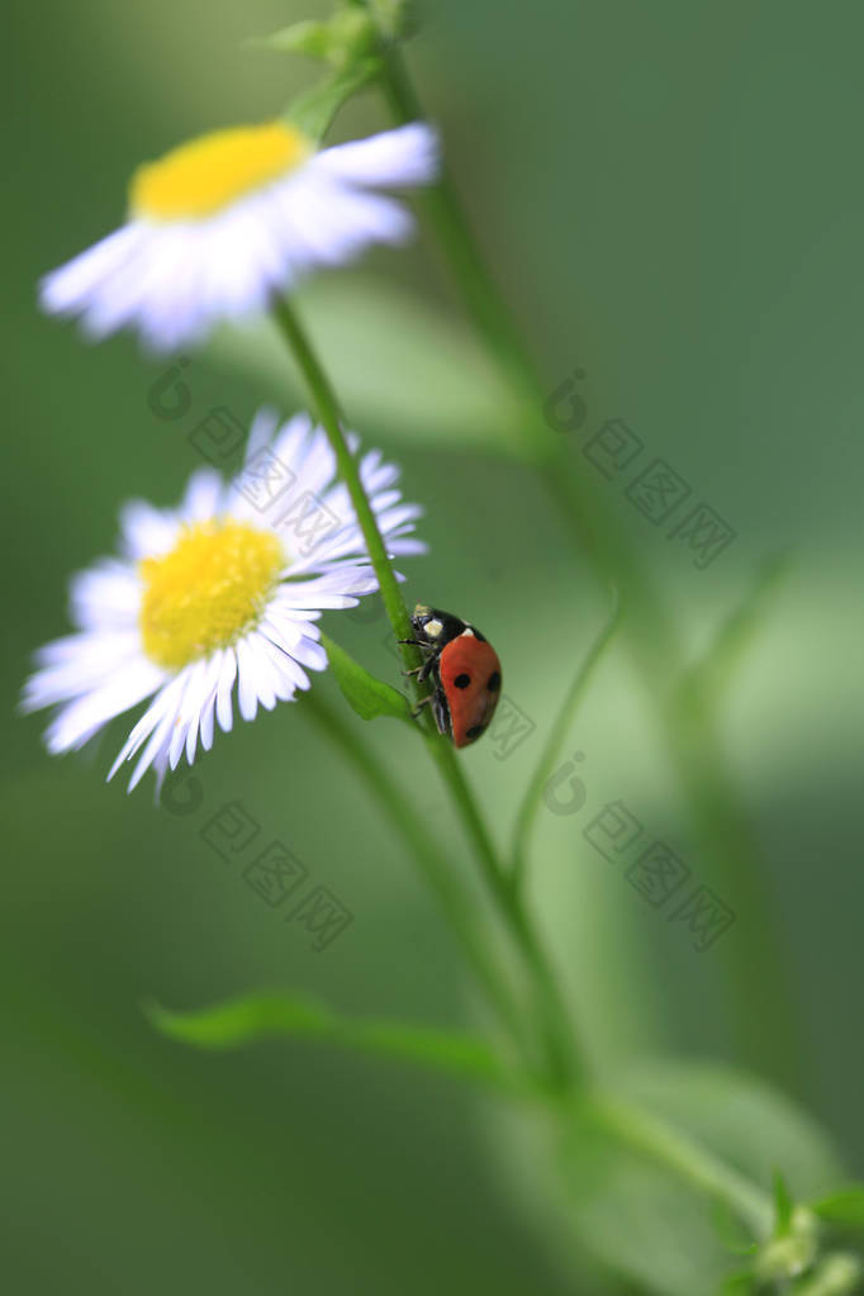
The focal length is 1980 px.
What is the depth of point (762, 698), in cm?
14.6
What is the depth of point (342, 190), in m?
0.09
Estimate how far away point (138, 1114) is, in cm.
14.5
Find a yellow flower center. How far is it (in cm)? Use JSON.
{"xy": [216, 170], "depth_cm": 9.0}
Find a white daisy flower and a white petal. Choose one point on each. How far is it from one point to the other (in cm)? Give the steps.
White daisy flower: pixel (217, 599), depth ≈ 10.1 cm
White petal: pixel (385, 157), depth ≈ 8.8 cm
Offset across the image ≈ 2.1 cm
Depth offset = 10.1 - 8.8 = 1.3 cm
Straight-line distance = √(offset across the image² + depth offset²) = √(2.1² + 1.3²) = 2.5 cm
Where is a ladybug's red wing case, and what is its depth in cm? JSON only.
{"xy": [456, 673], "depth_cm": 10.0}
